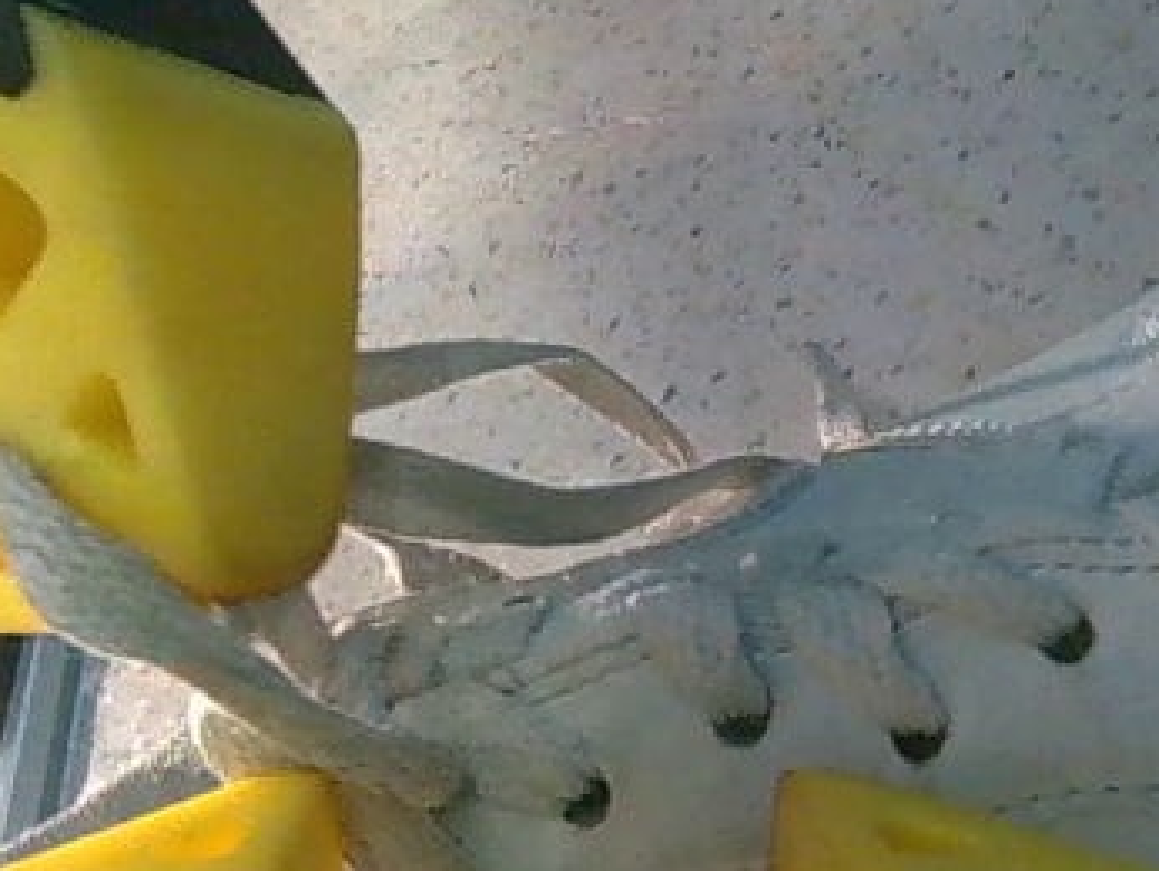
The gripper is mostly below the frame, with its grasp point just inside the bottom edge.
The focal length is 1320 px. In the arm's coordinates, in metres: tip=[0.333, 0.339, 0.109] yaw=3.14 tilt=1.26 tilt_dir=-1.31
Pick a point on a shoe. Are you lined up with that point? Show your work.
Shoe: pixel (1133, 608)
Spot straight below the gripper: (598, 858)
Error right in the picture: about 0.039 m
Error up in the picture: about 0.012 m
Picture right, in the arm's axes = (cos(yaw), sin(yaw)) = (cos(3.14), sin(3.14)) = (-1.000, 0.002)
Picture up, in the arm's axes = (-sin(yaw), cos(yaw)) = (-0.002, -1.000)
Move = error right * picture right + error up * picture up = 0.039 * (-1.000, 0.002) + 0.012 * (-0.002, -1.000) = (-0.039, -0.012) m
New position = tip + move = (0.333, 0.339) + (-0.039, -0.012) = (0.294, 0.327) m
Length of the move = sqrt((-0.039)^2 + (-0.012)^2) = 0.041 m
Lined up (within 0.02 m)? 0.041 >= 0.02, so no
